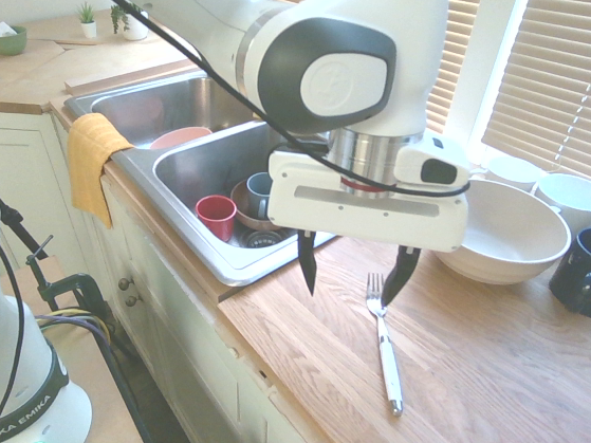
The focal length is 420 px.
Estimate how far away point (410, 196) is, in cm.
40.7
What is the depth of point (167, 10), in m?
0.351
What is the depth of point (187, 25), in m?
0.367
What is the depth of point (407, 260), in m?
0.446
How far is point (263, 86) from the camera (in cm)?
30.2
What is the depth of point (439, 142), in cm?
39.8
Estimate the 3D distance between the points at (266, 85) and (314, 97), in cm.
3.6
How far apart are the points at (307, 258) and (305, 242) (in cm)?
2.2
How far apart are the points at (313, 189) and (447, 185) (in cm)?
12.6
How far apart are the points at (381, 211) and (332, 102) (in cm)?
15.9
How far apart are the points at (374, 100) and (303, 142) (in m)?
0.116
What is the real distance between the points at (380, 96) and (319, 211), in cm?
15.5
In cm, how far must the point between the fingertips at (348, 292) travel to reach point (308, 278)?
5.3
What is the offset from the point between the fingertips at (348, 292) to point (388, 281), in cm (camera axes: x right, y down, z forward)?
3.7, -2.0, -3.6
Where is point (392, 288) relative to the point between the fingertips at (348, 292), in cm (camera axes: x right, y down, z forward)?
4.2, -1.3, -3.3
